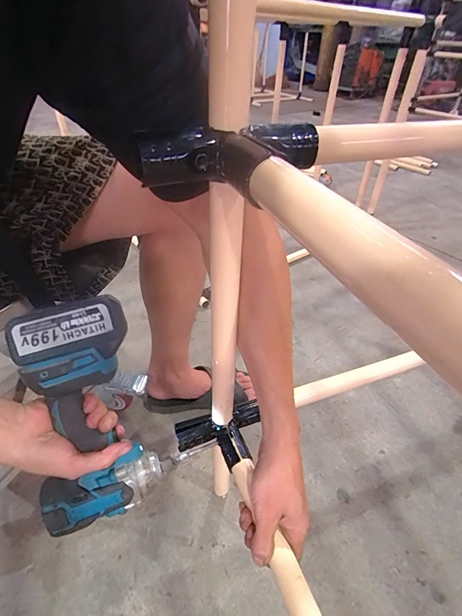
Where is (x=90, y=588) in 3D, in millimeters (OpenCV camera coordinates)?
(-204, 408, 482)

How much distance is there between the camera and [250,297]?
312mm

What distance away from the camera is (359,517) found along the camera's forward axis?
57.0 centimetres

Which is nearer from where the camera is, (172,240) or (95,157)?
(95,157)

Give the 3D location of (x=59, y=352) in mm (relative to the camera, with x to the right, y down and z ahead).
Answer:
(-172, 45, 334)

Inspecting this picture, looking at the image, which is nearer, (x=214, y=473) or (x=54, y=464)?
(x=54, y=464)

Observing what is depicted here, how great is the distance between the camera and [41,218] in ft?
1.275

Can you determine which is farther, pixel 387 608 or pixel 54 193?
pixel 387 608

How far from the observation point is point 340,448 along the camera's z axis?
0.663 m

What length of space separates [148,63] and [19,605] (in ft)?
2.207

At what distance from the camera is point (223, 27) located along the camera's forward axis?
19.3 cm

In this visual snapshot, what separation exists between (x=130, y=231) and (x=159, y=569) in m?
0.503

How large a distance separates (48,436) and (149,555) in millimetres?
308

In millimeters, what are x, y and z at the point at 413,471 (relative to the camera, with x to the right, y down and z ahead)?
(349, 314, 636)

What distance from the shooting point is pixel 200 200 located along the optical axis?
271 millimetres

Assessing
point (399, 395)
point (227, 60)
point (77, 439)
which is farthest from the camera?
point (399, 395)

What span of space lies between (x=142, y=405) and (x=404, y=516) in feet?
1.733

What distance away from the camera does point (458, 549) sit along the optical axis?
541 millimetres

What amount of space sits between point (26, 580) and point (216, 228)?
587mm

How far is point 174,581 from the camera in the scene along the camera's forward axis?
1.621ft

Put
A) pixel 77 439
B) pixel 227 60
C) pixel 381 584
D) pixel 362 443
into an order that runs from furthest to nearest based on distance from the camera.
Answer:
pixel 362 443 > pixel 381 584 > pixel 77 439 > pixel 227 60

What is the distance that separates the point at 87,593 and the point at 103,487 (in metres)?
0.244

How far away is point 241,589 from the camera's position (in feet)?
1.600
